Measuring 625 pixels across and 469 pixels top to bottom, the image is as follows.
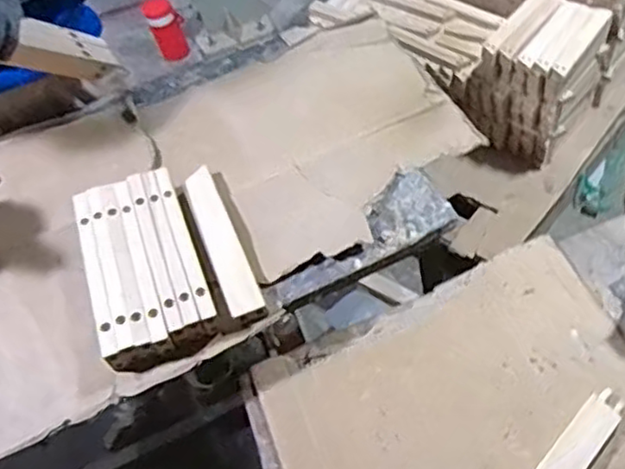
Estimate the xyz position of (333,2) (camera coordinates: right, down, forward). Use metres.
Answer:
(0.077, -0.755, 2.175)

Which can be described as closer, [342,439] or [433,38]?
[342,439]

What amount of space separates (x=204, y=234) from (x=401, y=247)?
0.28 meters

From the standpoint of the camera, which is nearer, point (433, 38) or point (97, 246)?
point (97, 246)

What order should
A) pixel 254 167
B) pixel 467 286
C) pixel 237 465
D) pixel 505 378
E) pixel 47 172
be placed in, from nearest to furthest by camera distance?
pixel 505 378, pixel 467 286, pixel 254 167, pixel 47 172, pixel 237 465

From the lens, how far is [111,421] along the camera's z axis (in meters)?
1.67

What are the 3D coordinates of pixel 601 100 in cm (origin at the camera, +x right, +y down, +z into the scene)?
(88.9, -41.3, 192.5)

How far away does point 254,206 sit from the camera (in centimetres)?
100.4

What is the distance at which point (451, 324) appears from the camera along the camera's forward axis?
899 mm

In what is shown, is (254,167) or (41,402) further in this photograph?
(254,167)

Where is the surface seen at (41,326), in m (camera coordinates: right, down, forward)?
(-0.367, 0.129, 0.969)

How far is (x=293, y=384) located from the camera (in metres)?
0.90

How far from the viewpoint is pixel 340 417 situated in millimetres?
857

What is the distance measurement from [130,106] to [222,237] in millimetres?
396

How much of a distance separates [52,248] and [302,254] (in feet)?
1.32

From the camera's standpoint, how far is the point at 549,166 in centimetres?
184.0

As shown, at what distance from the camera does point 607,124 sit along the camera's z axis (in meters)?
1.90

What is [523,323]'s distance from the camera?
87.7 centimetres

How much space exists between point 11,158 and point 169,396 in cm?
69.1

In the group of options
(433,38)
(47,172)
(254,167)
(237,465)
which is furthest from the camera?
(433,38)

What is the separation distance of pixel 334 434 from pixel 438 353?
6.89 inches

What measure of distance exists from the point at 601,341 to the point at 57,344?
73.4cm

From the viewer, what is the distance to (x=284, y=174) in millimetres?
1029
